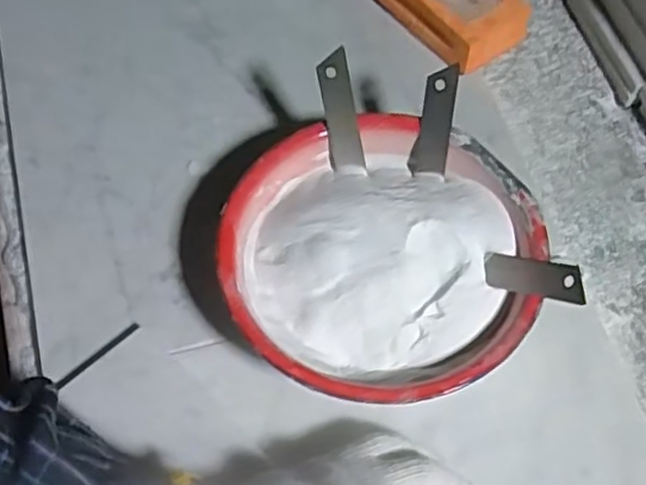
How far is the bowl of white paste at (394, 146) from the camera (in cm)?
40.1
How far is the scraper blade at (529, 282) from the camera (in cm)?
36.3
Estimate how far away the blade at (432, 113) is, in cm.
41.3
